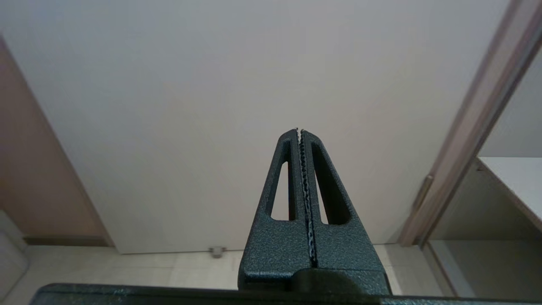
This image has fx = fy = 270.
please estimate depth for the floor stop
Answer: Somewhere near 35.9 in.
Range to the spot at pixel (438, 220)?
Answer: The camera is 32.7 in from the spot at pixel (438, 220).
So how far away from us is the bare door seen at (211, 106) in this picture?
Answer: Estimated at 23.7 in.
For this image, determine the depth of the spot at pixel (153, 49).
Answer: About 20.7 in.
